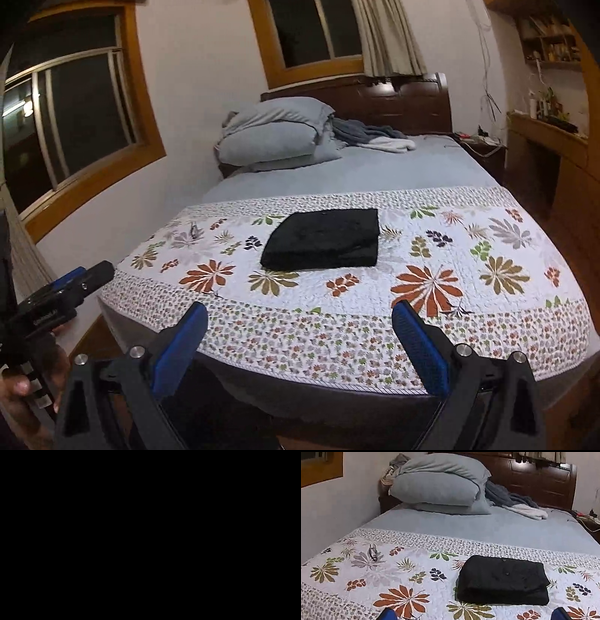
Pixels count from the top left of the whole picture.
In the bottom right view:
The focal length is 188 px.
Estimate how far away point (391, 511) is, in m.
1.418
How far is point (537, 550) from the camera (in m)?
1.024
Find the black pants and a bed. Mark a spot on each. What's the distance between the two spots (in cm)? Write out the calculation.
Black pants: pixel (502, 580), depth ≈ 64.2 cm
Bed: pixel (534, 534), depth ≈ 123.8 cm
Gap in the image plane ≈ 39.2 cm
Depth gap = 123.8 - 64.2 = 59.6 cm
Total distance = √(gap in the image plane² + depth gap²) = √(39.2² + 59.6²) = 71.3 cm
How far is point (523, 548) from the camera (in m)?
1.052
